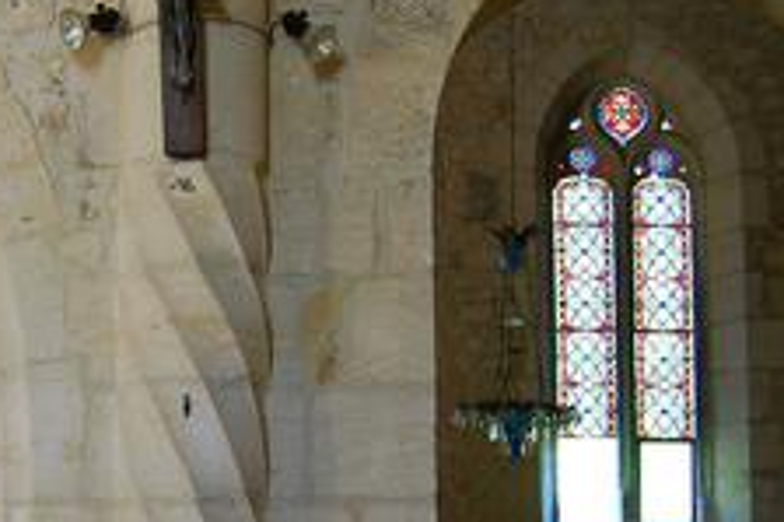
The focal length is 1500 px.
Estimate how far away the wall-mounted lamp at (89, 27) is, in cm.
397.9
